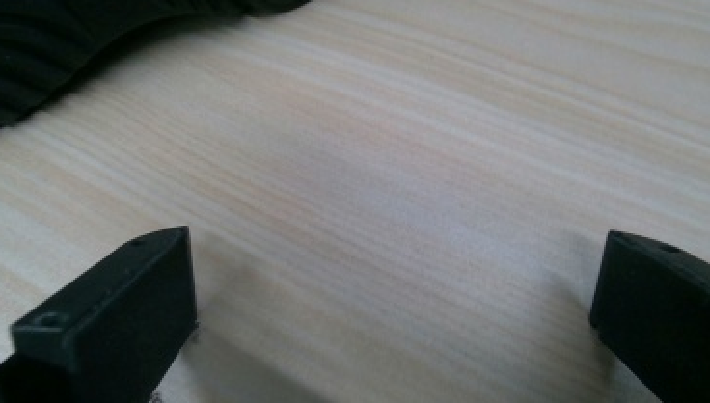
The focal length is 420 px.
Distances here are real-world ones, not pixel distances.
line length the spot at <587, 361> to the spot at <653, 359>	2.6 cm
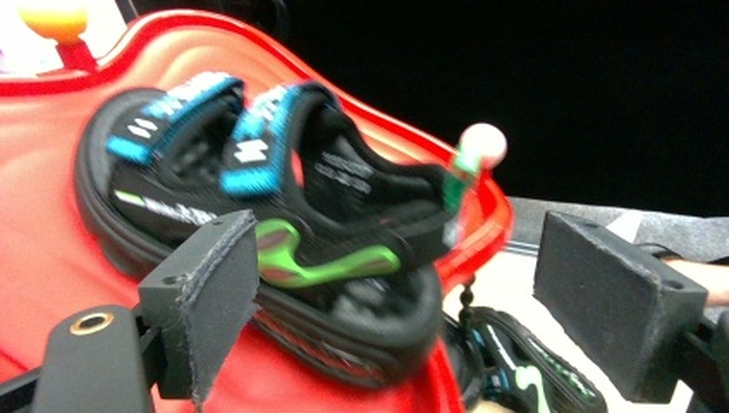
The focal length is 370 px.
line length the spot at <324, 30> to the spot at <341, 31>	7.1 cm
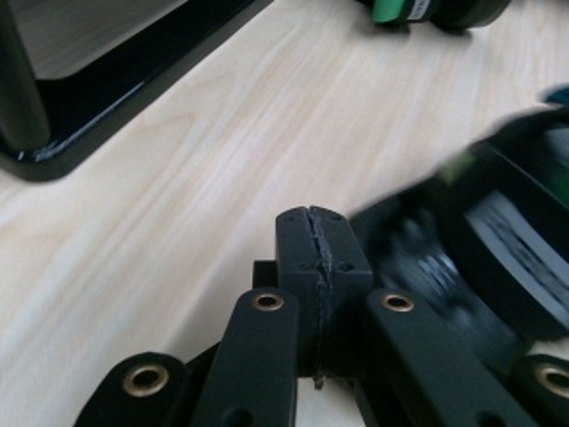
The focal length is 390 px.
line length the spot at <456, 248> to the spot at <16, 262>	14.3 cm
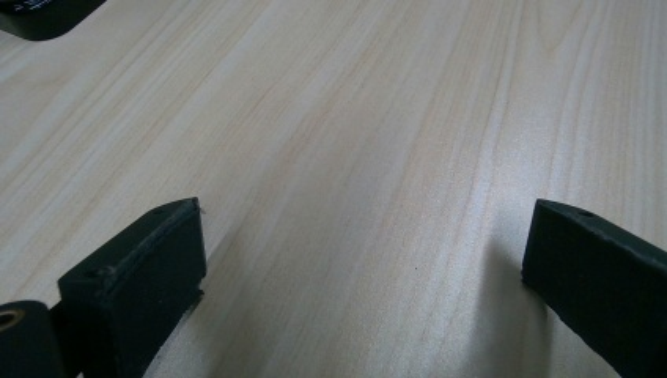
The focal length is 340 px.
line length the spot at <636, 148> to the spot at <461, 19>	8.6 cm
